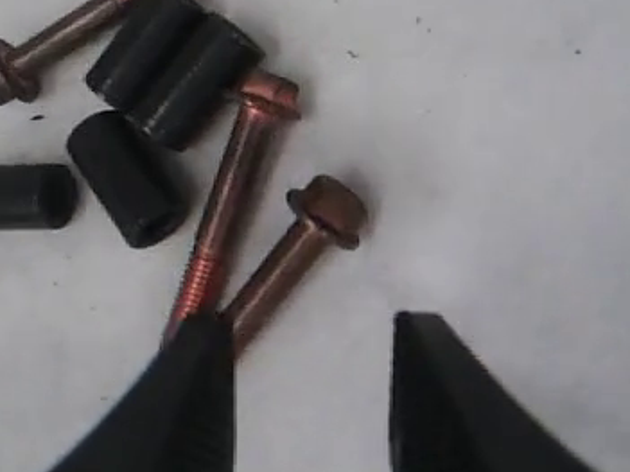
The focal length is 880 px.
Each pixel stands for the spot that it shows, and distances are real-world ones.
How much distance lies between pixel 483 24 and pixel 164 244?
97mm

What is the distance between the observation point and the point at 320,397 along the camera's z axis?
0.688 ft

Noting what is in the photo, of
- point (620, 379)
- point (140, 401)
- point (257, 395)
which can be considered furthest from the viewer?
point (257, 395)

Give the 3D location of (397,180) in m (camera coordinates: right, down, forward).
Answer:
(0.019, -0.013, 0.209)

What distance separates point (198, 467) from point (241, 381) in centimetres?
12.5

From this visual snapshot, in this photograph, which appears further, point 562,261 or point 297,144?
point 297,144

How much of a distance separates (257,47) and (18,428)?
0.383 ft

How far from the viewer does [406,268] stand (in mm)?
206

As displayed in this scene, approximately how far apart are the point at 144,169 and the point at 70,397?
0.06 metres

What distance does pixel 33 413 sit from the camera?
23.7 cm

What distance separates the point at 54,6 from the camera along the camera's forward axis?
251mm

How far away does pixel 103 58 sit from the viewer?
0.743ft

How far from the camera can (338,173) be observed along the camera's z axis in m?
0.21

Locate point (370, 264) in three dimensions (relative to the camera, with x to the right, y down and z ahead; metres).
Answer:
(0.013, 0.007, 0.209)

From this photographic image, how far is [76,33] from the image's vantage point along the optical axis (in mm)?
237

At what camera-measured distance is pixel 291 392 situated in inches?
8.36

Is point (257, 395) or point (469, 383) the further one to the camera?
point (257, 395)

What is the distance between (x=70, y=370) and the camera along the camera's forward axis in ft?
0.77

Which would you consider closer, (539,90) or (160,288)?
(539,90)

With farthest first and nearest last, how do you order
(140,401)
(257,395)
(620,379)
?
(257,395), (620,379), (140,401)

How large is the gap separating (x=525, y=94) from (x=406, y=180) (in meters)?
0.03

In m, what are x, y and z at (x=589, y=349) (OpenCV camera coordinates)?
(0.057, 0.023, 0.190)

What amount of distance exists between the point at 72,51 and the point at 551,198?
0.14 metres
